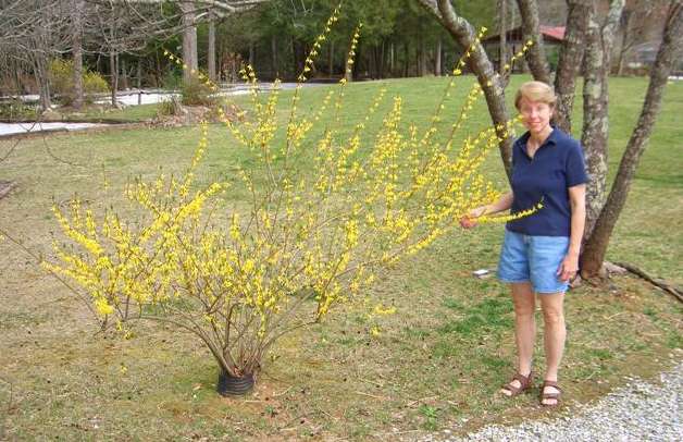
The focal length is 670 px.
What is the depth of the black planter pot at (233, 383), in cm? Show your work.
Edge pixels: (216, 383), (253, 386)
True size ≈ 19.7 cm
Apparent size = sqrt((253 - 216)^2 + (386 - 383)^2) = 37 px
Distance = focal length * true size / apparent size = 670 * 19.7 / 37 = 356.7 cm
